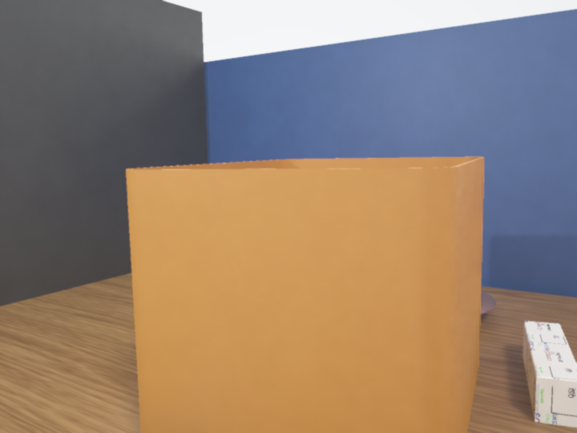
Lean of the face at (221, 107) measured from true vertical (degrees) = 0
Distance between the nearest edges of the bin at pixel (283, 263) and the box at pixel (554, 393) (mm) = 45
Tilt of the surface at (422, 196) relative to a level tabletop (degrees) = 90
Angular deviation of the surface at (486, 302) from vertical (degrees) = 64
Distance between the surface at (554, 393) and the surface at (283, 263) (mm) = 278
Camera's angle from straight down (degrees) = 83
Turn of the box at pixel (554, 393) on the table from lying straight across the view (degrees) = 70
